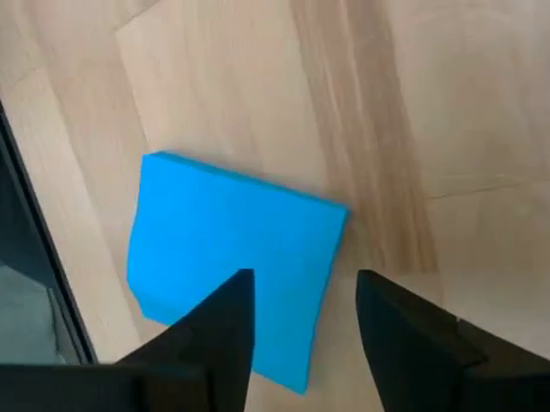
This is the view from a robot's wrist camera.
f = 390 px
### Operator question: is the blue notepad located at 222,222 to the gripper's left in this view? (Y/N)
Y

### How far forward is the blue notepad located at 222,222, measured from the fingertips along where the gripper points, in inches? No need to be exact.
1

